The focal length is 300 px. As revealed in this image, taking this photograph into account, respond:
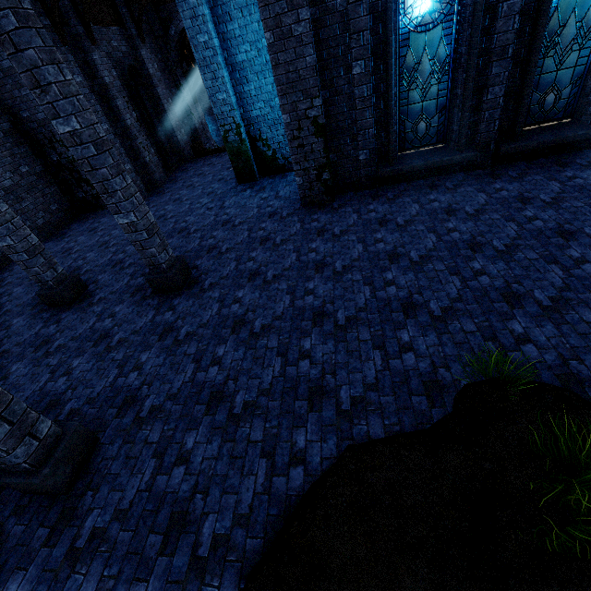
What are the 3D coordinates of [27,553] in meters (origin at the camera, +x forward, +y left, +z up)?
(3.33, 3.02, -2.91)

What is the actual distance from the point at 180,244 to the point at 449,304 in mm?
7252

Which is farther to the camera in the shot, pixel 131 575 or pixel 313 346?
pixel 313 346

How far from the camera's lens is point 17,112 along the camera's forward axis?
1091cm

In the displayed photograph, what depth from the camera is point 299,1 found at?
5.92 metres

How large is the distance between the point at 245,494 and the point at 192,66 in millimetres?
25506

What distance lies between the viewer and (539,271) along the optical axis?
15.9 ft

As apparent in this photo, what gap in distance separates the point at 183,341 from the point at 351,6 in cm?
768

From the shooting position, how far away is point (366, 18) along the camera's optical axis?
20.7 feet

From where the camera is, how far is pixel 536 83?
7156 mm

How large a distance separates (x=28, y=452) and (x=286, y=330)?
11.8 ft

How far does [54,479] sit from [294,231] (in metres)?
6.41

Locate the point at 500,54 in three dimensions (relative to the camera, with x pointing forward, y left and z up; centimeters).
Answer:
(653, -454, 531)

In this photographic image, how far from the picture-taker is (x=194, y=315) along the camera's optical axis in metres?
5.97

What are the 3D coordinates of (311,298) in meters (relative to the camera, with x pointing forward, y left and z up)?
(5.57, -0.30, -0.06)

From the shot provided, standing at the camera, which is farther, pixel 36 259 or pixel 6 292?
pixel 6 292

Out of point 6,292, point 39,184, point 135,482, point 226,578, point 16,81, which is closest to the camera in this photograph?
point 226,578

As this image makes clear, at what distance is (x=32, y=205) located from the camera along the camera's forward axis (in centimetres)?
1144

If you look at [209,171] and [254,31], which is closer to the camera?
[254,31]

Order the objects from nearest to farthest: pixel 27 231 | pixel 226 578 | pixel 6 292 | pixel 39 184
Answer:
pixel 226 578, pixel 27 231, pixel 6 292, pixel 39 184

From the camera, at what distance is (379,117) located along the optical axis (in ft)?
24.7

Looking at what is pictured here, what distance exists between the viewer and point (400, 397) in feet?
12.3

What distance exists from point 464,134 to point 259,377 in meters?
7.69
